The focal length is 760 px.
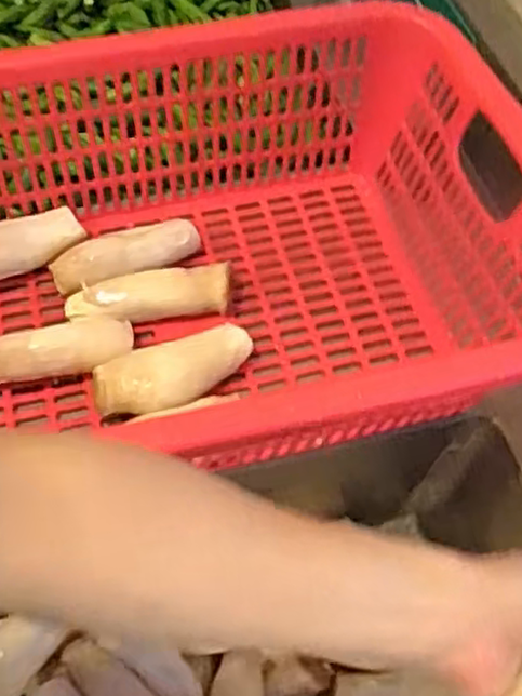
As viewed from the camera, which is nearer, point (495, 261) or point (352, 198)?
point (495, 261)

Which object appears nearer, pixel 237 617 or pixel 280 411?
pixel 237 617

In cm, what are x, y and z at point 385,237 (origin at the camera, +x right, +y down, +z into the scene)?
(11.9, -10.9, 73.9)

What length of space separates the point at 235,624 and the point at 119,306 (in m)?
0.353

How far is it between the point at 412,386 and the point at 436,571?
0.423 feet

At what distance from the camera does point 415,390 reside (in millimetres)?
461

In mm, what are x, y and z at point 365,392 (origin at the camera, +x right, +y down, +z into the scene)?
(61, 25, 452)

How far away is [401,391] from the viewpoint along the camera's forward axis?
18.03 inches

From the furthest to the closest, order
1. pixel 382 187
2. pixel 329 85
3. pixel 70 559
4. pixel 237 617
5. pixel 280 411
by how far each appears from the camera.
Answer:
pixel 382 187 → pixel 329 85 → pixel 280 411 → pixel 237 617 → pixel 70 559

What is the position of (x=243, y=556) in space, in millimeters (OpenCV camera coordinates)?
(-8, 87, 328)

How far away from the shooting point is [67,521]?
0.299m

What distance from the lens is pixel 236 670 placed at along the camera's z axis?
0.718 meters

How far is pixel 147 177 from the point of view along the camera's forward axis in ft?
2.328

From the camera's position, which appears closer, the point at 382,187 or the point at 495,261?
the point at 495,261

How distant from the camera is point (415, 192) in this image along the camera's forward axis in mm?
706

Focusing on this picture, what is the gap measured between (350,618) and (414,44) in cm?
49.7

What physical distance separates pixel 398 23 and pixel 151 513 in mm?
497

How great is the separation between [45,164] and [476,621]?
503 millimetres

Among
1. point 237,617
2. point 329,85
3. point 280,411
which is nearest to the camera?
point 237,617

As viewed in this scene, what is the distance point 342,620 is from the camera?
343mm

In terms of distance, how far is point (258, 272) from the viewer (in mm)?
704

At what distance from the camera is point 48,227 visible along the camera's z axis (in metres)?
0.668

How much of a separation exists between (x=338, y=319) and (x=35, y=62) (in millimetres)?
334
